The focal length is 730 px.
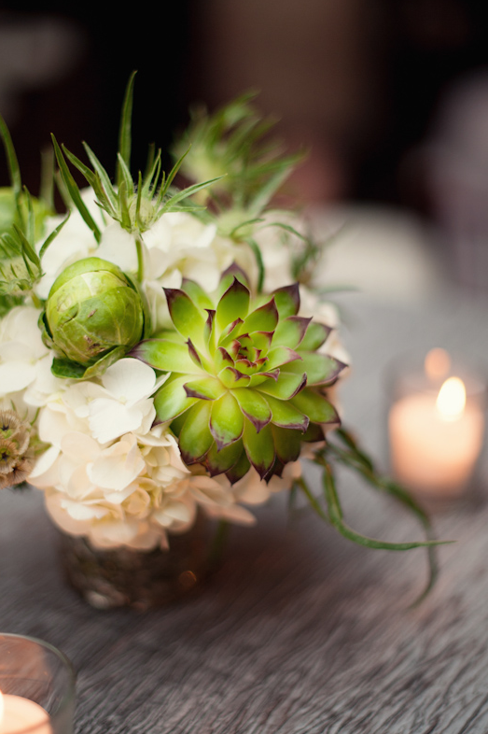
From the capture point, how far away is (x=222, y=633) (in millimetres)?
585

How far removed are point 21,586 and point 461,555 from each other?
395 mm

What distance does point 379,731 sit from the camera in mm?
510

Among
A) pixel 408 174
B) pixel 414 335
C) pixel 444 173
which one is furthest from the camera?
pixel 408 174

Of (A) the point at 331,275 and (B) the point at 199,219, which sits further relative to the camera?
(A) the point at 331,275

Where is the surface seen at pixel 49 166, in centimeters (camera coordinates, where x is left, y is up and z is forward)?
(16, 17, 60)

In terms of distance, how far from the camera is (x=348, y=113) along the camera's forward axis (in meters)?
3.09

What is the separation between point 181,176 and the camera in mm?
2461

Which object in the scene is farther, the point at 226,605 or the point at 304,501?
the point at 304,501

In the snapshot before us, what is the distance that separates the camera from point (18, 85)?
243cm

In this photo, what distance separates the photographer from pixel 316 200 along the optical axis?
3.04m

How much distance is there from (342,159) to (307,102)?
0.94 ft

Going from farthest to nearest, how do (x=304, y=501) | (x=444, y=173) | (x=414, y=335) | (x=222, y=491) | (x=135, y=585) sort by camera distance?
(x=444, y=173) > (x=414, y=335) > (x=304, y=501) > (x=135, y=585) > (x=222, y=491)

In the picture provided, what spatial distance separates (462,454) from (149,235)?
42 cm

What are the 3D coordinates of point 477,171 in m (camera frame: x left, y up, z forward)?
(-0.59, 0.49, 1.85)

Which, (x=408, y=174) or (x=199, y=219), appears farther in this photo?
(x=408, y=174)

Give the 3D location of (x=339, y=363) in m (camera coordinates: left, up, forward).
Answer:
(-0.06, 0.00, 0.48)

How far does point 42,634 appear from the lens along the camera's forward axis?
1.88 ft

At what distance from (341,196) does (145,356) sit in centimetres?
280

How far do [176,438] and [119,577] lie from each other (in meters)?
0.18

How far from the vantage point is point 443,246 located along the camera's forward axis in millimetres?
2006

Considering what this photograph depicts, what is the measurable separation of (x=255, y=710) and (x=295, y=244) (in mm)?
391

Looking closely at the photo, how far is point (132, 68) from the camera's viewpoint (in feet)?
9.44
